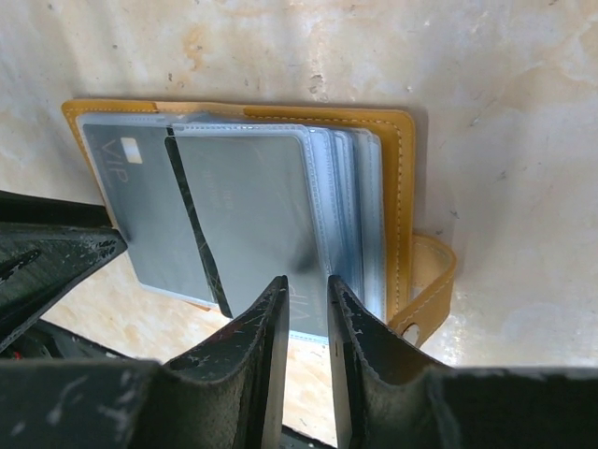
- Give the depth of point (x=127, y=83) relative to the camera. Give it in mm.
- 169 millimetres
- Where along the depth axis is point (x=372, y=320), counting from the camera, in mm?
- 99 millimetres
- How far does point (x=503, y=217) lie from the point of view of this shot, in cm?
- 11.6 centimetres
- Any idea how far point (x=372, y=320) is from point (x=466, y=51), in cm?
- 7.2 centimetres
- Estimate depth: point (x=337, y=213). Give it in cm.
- 13.2 centimetres
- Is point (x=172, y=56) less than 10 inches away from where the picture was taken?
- yes
